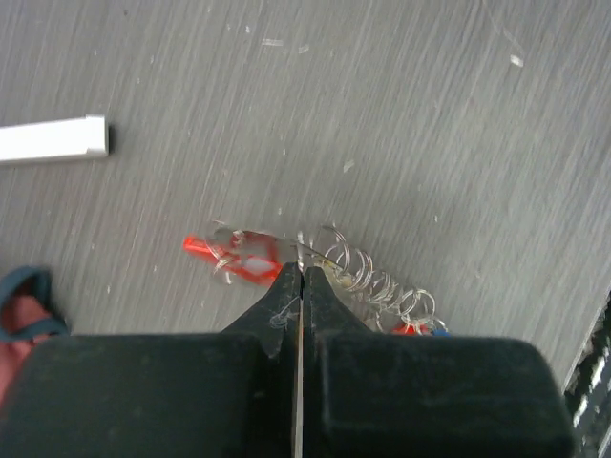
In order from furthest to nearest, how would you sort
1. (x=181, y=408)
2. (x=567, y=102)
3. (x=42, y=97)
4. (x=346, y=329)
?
(x=42, y=97) → (x=567, y=102) → (x=346, y=329) → (x=181, y=408)

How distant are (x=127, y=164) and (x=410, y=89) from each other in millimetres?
240

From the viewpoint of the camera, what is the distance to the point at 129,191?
32.3 cm

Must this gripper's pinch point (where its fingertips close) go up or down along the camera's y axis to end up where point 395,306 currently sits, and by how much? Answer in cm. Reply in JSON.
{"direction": "down", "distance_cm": 3.5}

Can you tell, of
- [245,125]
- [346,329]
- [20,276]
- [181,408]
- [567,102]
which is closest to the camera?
[181,408]

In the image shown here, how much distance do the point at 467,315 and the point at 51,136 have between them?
0.36m

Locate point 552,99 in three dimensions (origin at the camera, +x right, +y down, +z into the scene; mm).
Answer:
(153, -81, 229)

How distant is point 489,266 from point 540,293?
34 mm

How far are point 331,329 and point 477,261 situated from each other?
0.19 metres

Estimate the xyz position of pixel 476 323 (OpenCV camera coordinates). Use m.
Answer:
(0.111, 0.060, 0.241)

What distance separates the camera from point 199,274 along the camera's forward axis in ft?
0.99

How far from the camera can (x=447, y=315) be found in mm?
246

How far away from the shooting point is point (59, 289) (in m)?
0.35

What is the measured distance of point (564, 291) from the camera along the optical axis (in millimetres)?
227

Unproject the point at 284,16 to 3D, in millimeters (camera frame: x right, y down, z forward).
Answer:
(-16, -162, 281)

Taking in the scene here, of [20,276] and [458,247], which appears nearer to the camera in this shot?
[458,247]

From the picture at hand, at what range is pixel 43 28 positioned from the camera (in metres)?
0.35

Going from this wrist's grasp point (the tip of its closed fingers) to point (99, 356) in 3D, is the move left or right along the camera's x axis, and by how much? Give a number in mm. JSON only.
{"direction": "left", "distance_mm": 17}

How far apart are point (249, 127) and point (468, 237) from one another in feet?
0.58

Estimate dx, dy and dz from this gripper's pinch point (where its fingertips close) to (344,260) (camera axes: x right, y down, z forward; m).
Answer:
(0.030, 0.005, 0.117)

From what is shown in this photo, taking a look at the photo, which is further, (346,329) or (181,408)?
(346,329)

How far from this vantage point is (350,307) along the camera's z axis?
26.6 centimetres

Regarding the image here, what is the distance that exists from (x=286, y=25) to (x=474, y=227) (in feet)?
0.66

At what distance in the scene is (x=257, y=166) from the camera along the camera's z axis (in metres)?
0.29

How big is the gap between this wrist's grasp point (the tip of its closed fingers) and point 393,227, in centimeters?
12.6

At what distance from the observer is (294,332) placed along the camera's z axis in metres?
0.09
